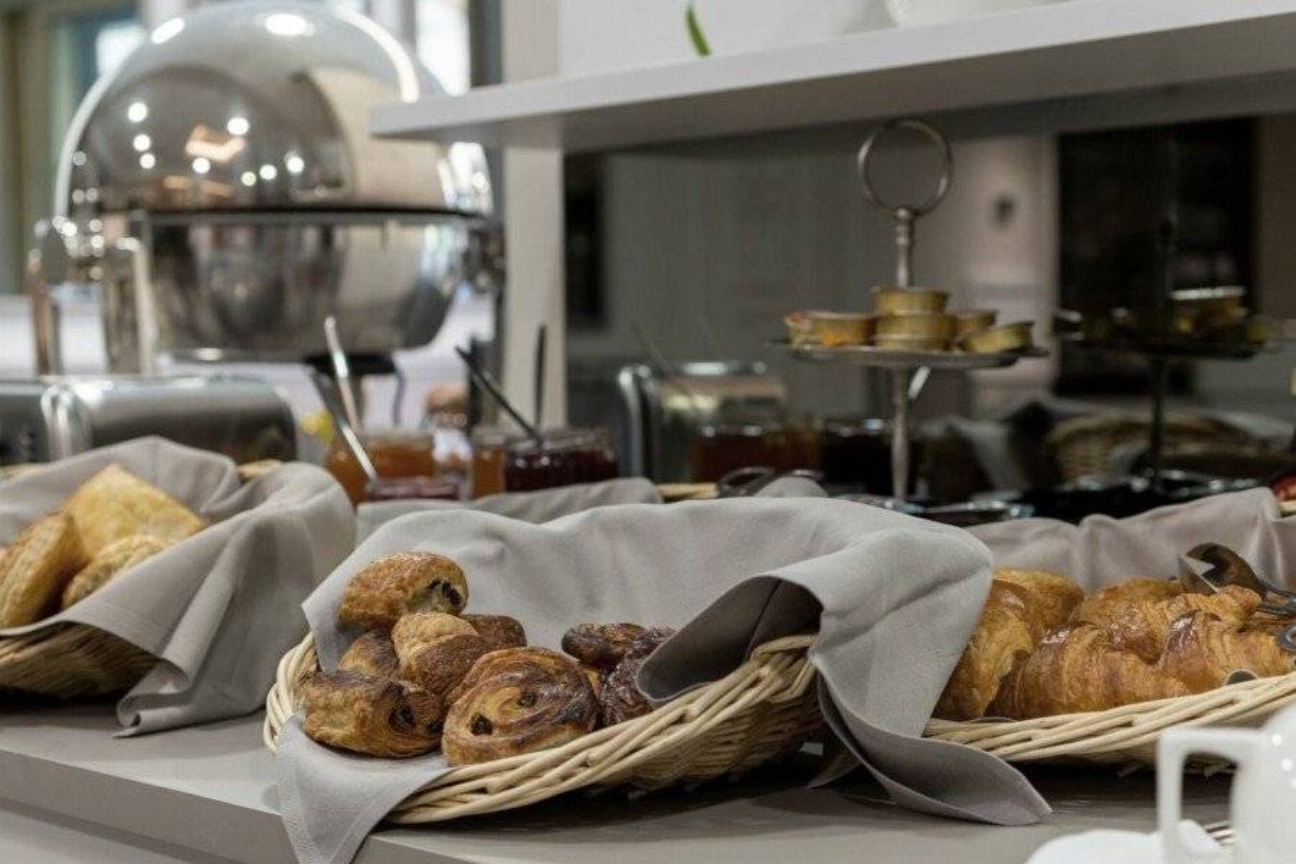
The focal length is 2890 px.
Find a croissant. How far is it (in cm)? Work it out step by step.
Position in the image: (1080, 677)
Edges: (1000, 687), (1177, 678)
Size in the image = √((1177 - 1000)² + (687 - 678)²) = 177 px
Actual size ≈ 11.5 cm
Depth = focal length · actual size / size in the image = 2890 · 11.5 / 177 = 187.8 cm
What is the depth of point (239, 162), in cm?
305.6
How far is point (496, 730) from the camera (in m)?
1.838
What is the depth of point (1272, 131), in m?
2.683
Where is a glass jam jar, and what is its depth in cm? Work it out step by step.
Position in the image: (386, 461)
Edges: (324, 465), (434, 458)
Size in the image = √((434 - 324)² + (465 - 458)²) = 110 px
Actual size ≈ 10.6 cm
Depth = focal length · actual size / size in the image = 2890 · 10.6 / 110 = 278.5 cm
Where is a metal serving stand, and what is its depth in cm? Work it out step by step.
Position in the image: (902, 360)
Edges: (902, 498), (907, 118)
Size in the image = √((907 - 902)² + (498 - 118)²) = 380 px
Actual size ≈ 32.8 cm
Depth = focal length · actual size / size in the image = 2890 · 32.8 / 380 = 249.5 cm
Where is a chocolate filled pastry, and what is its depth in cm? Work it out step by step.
Position in the image: (517, 706)
Edges: (442, 735), (588, 681)
Size in the image = √((588 - 442)² + (735 - 681)²) = 156 px
Actual size ≈ 9.9 cm
Depth = focal length · actual size / size in the image = 2890 · 9.9 / 156 = 183.4 cm
